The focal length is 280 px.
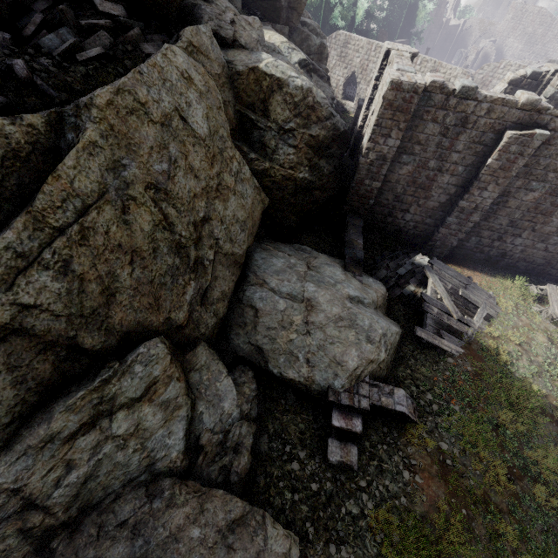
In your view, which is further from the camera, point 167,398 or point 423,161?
point 423,161

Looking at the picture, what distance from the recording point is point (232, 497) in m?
6.12

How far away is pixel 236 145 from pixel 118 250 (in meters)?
6.62

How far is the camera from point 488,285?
1429cm

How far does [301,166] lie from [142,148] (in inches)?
282

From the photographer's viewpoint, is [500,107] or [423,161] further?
[423,161]

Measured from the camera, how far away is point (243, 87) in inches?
415

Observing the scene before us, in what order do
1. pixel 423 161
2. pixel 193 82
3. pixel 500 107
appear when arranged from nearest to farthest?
1. pixel 193 82
2. pixel 500 107
3. pixel 423 161

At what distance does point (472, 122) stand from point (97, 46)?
13.2 m

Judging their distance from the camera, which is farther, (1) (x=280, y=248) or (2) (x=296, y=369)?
(1) (x=280, y=248)

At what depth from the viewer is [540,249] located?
47.6 feet

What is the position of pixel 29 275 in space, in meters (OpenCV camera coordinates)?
(-4.39, -0.07, 4.90)

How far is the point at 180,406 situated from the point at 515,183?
15832 mm

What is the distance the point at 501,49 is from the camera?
63.5 meters

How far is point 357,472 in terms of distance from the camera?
25.9 feet

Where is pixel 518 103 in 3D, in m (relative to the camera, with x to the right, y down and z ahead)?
(8.82, -6.47, 10.28)

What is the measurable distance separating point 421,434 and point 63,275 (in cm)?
1051

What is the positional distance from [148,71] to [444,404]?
13.2 meters

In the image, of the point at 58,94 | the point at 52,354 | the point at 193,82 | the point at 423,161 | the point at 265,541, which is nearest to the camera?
the point at 52,354

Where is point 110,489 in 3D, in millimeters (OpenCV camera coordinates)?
(-3323, 4148, 5496)

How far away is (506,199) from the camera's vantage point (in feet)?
42.5

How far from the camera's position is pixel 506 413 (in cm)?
961

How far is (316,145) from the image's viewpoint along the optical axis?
12180mm
